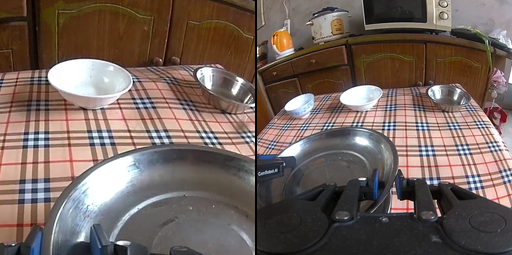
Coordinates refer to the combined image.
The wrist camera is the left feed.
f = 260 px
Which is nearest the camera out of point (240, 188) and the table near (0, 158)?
point (240, 188)
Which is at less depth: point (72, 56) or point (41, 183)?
point (41, 183)
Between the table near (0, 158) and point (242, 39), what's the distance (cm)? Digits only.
82.9
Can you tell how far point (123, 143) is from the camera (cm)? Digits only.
41.2
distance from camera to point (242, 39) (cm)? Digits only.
80.0
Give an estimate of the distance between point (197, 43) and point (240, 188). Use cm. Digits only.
67.0
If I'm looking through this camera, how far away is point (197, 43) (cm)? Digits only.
78.5
